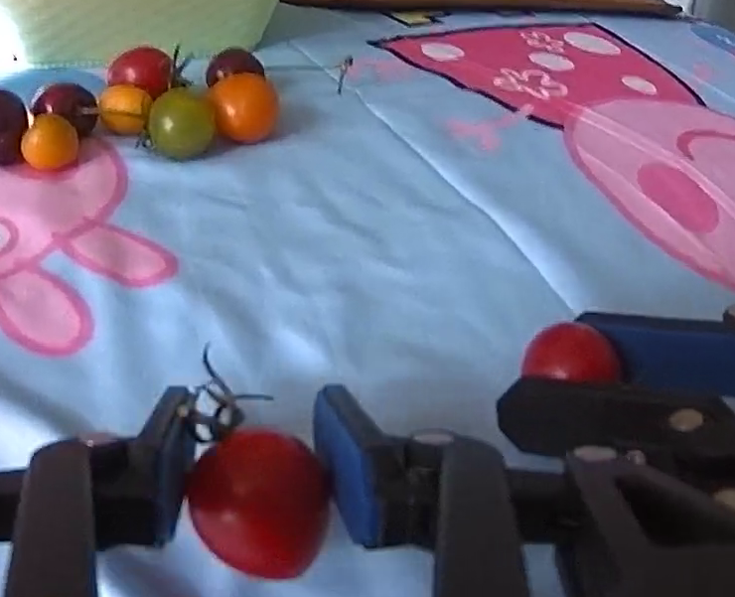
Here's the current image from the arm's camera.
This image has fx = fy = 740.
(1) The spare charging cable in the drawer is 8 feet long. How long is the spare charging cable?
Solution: 8 feet
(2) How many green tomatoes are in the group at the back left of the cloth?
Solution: There is one green tomato in that group.
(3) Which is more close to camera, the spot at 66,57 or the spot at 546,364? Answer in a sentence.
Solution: The nearer one is the spot at 546,364.
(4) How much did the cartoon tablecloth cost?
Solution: I can't tell what the tablecloth cost from a photo.
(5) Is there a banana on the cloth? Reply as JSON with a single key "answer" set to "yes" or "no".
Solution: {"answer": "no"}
